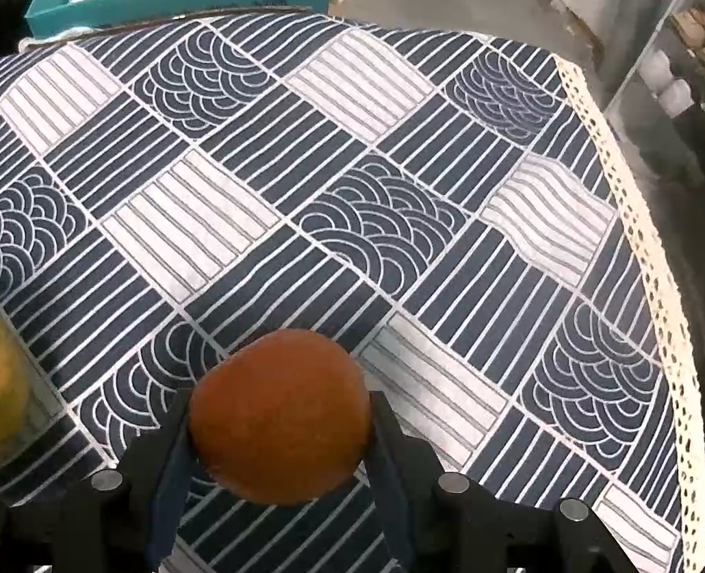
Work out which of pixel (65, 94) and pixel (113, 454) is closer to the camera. pixel (113, 454)
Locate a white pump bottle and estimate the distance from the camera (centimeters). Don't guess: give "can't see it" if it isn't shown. can't see it
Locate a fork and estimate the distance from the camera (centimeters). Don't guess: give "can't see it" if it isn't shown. can't see it
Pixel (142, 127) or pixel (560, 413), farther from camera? pixel (142, 127)
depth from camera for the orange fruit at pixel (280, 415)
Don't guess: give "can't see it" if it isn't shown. roughly 9.1 cm
